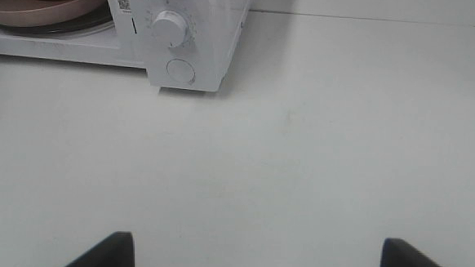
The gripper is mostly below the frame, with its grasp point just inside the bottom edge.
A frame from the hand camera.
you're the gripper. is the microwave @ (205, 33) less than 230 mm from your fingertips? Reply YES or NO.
NO
